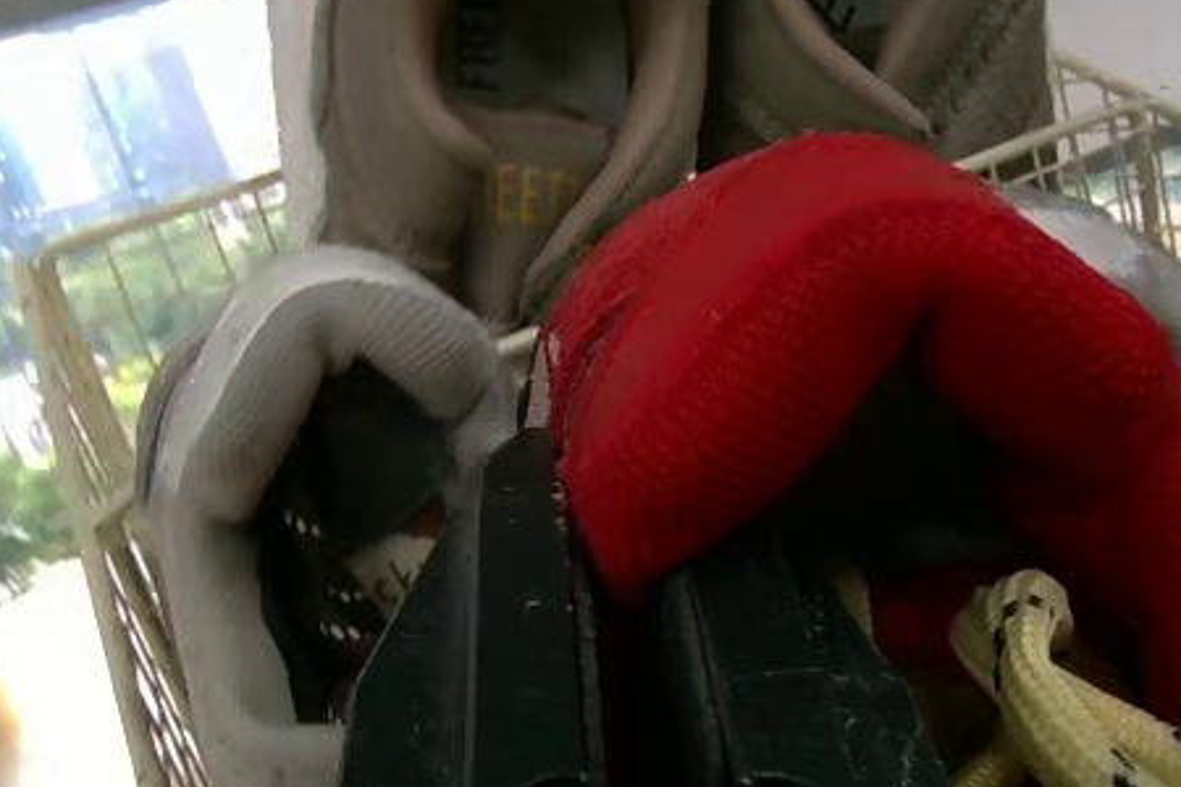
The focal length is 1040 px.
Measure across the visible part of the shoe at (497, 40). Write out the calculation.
Physical size: about 8.4 cm
Edges: (274, 40), (704, 40)
Size in pixels = 704 - 274 = 430 px
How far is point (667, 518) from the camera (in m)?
0.066
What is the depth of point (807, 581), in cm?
6.8
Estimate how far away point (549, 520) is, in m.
0.071
